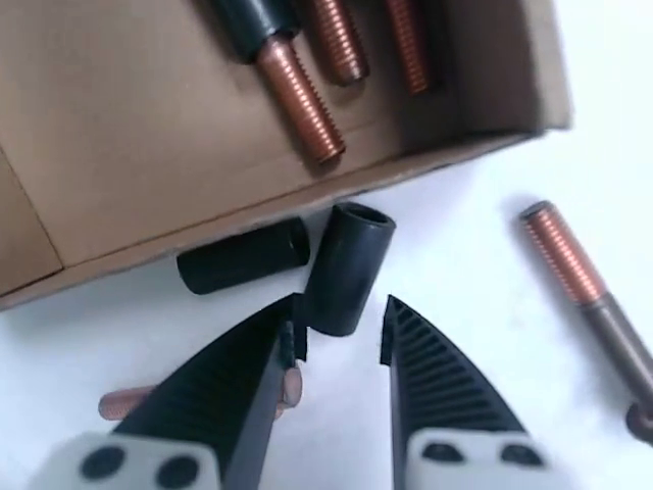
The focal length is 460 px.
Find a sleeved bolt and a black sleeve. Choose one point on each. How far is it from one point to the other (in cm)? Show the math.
Sleeved bolt: pixel (295, 92), depth ~ 11.8 cm
Black sleeve: pixel (347, 268), depth ~ 12.4 cm
Gap in the image plane ~ 4.8 cm
Depth gap = 12.4 - 11.8 = 0.6 cm
Distance = sqrt(gap in the image plane**2 + depth gap**2) = sqrt(4.8**2 + 0.6**2) = 4.8 cm
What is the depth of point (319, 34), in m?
0.118
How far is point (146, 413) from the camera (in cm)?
8.5
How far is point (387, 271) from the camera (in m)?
0.138
